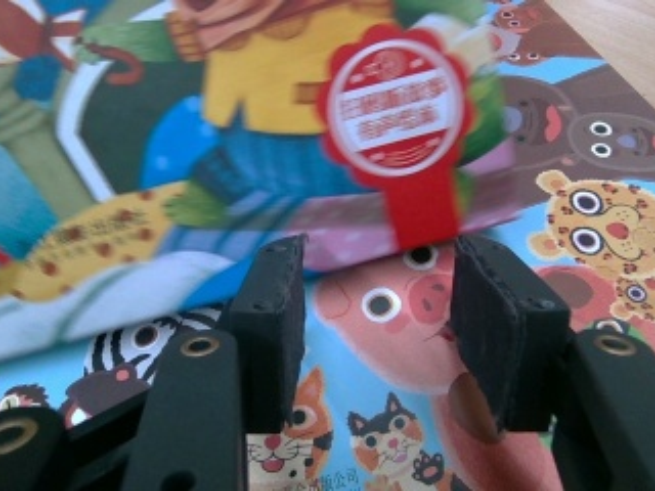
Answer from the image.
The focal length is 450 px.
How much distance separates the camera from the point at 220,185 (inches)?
4.5 in
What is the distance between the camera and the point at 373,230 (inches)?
4.6 in
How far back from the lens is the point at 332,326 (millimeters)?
112 mm
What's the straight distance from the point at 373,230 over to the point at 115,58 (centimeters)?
7.6 cm
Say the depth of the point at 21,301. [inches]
4.5 in
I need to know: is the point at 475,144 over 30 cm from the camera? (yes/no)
no
